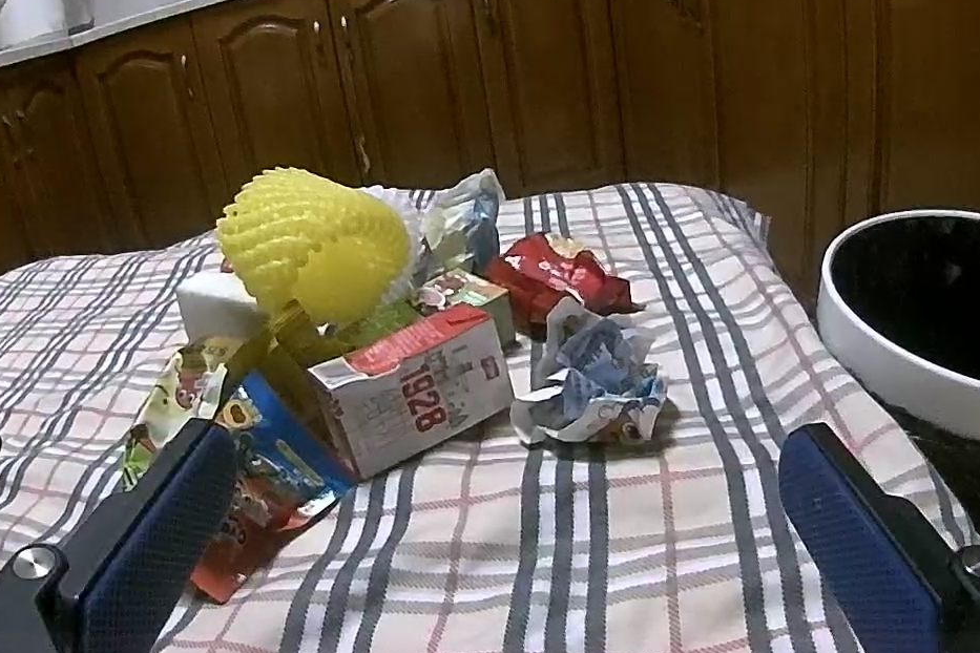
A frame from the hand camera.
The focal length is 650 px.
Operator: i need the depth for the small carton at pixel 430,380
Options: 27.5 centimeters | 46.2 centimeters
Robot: 27.5 centimeters
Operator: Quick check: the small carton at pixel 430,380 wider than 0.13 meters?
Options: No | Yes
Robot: No
